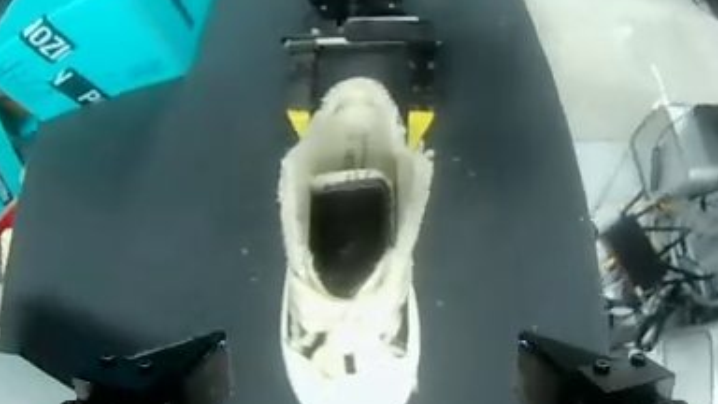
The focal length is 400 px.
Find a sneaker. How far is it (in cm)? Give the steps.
Location: (352, 180)
Endpoints: (286, 251), (409, 259)
Apparent size = √((409 - 286)² + (259 - 251)²) = 123 px
Physical size ≈ 7.1 cm
Distance from the camera = focal length × physical size / apparent size = 400 × 7.1 / 123 = 23.1 cm
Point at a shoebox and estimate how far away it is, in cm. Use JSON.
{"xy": [83, 36], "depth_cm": 30.7}
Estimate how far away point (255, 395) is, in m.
0.282
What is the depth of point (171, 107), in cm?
39.3
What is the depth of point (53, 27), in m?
0.281
